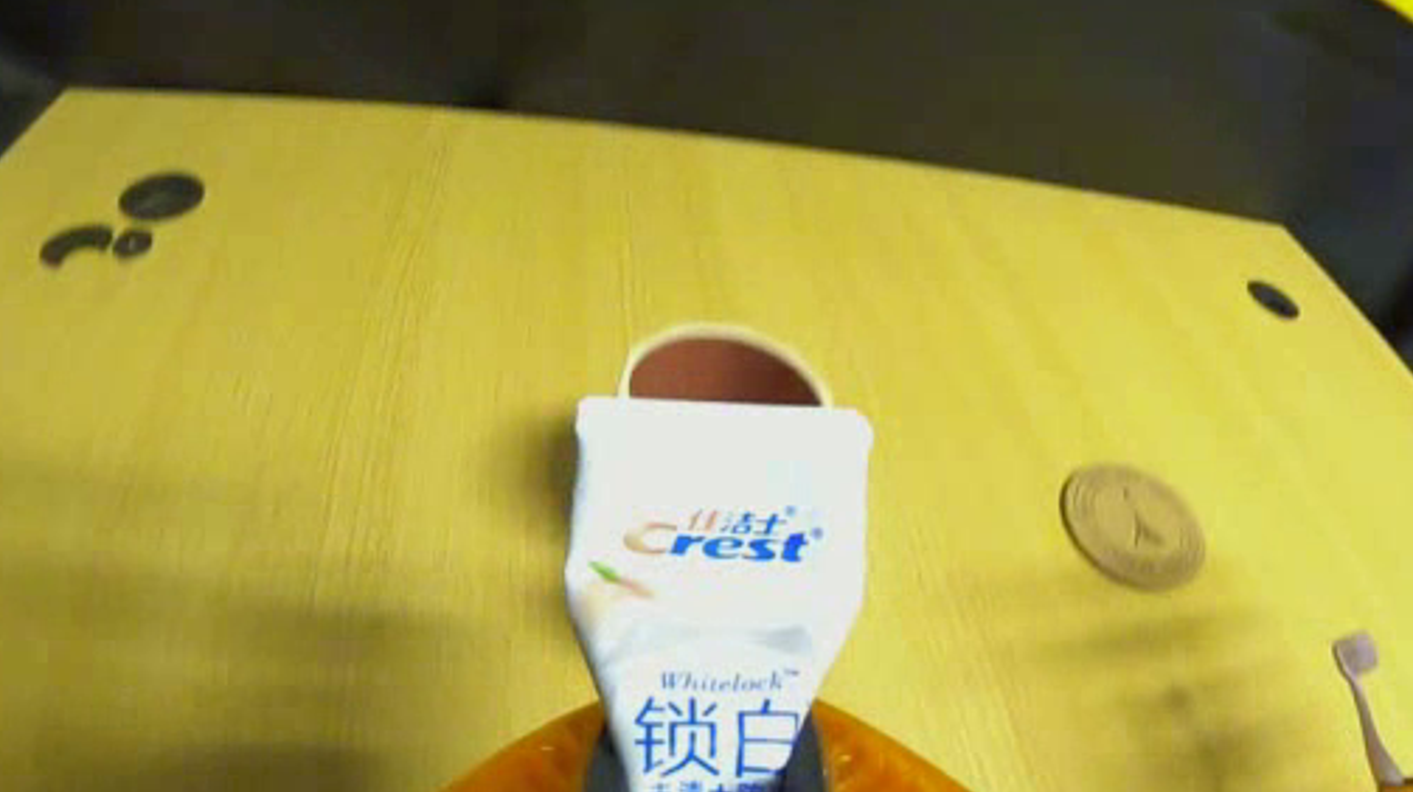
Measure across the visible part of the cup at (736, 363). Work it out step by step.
Real span: about 6.7 cm
Endpoints: (626, 357), (811, 368)
Span in the image = sqrt((811 - 626)^2 + (368 - 357)^2) = 185 px
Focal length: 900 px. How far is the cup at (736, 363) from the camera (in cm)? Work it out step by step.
Depth = focal length * real span / span in the image = 900 * 6.7 / 185 = 32.6 cm
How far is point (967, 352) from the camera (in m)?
0.509
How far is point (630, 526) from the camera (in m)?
0.131
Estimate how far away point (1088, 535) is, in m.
0.412
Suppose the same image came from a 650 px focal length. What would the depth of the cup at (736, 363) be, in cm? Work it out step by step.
Depth = focal length * real span / span in the image = 650 * 6.7 / 185 = 23.5 cm
